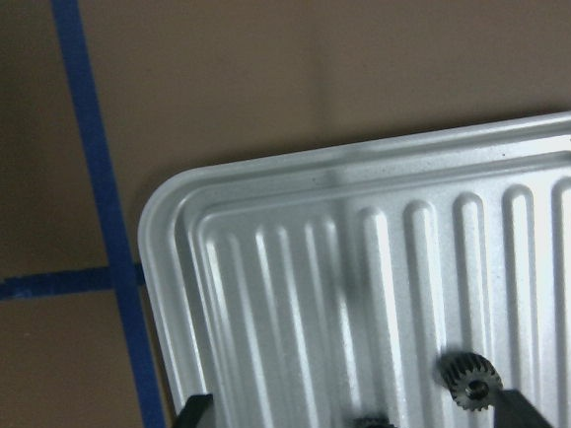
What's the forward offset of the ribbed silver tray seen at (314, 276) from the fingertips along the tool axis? Depth-wise, along the approach, the ribbed silver tray lies in front of the fingers by 35 millimeters.
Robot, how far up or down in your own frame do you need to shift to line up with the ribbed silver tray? Viewed through the wrist-mounted camera, the ribbed silver tray is displaced vertically from the gripper's boresight by 37 millimeters up.
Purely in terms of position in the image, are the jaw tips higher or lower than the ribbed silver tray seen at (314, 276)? The jaw tips are lower in the image.
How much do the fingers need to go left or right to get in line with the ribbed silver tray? The lateral shift required before the jaws line up with the ribbed silver tray is 13 millimeters left.
